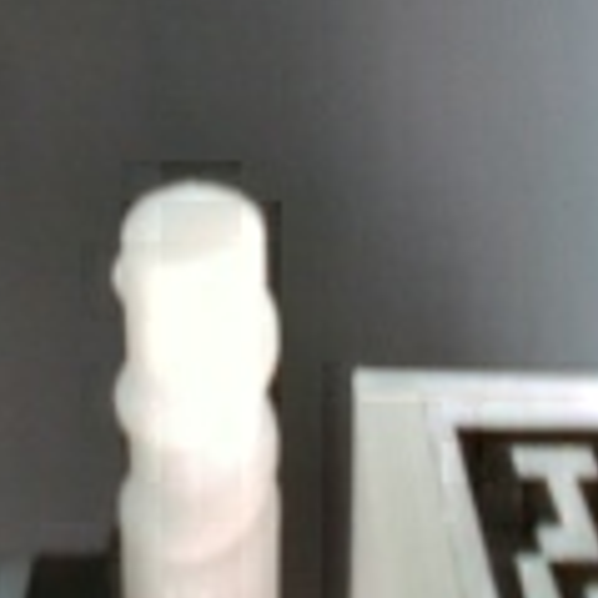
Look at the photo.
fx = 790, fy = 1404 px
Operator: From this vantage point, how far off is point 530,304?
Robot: Approx. 5.6 inches.
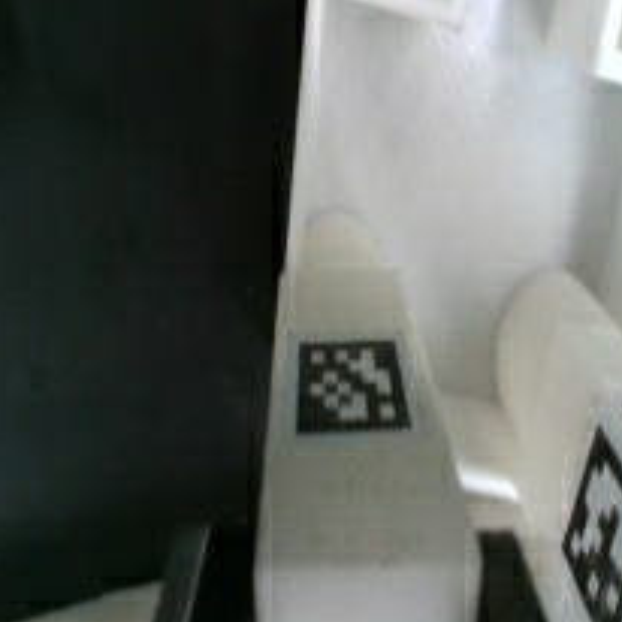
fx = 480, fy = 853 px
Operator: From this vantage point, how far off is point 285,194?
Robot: Approx. 5.7 inches.
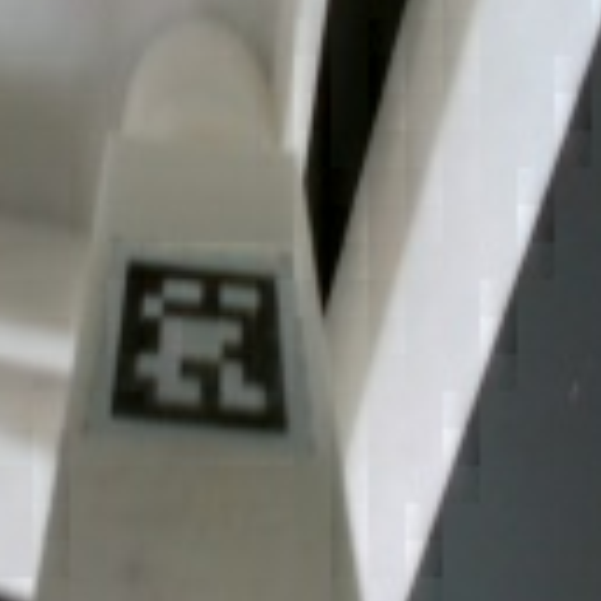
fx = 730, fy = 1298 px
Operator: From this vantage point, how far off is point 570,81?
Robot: Approx. 5.1 inches.
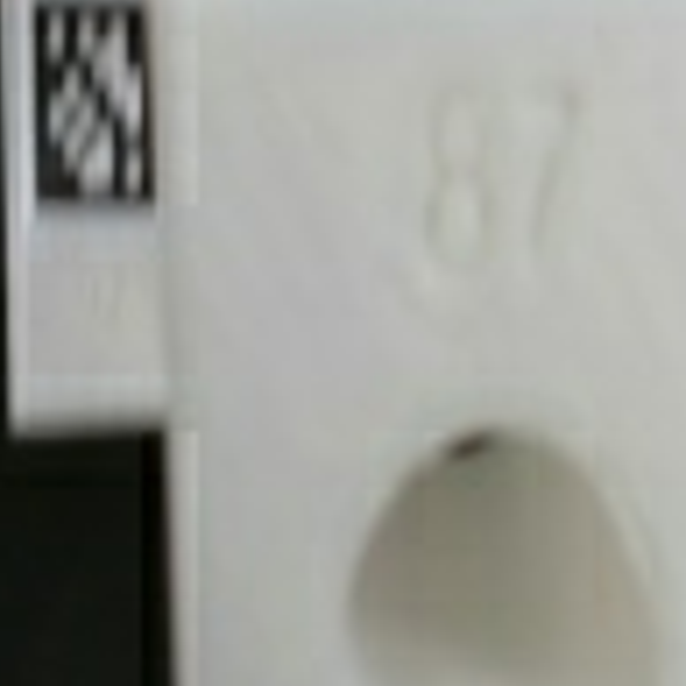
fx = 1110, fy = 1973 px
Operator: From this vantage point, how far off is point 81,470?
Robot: Approx. 8.9 inches.
